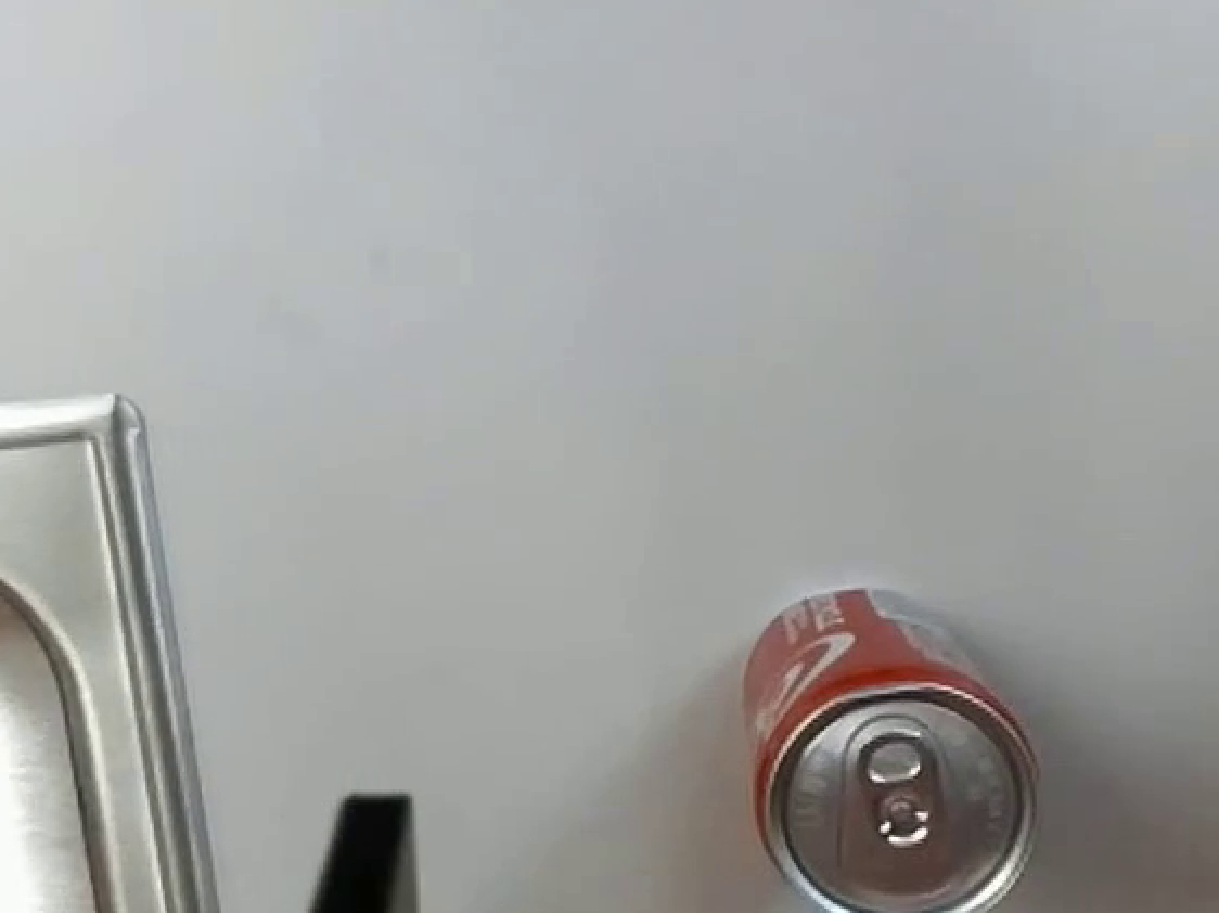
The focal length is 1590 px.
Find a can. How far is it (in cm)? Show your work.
Location: (890, 747)
Opposite edges: (753, 775), (1031, 746)
Apparent size = √((1031 - 753)² + (775 - 746)²) = 280 px
True size ≈ 5.6 cm
Depth = focal length · true size / apparent size = 1590 · 5.6 / 280 = 31.8 cm
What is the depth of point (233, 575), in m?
0.429
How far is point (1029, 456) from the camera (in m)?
0.404
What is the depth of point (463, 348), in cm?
41.1
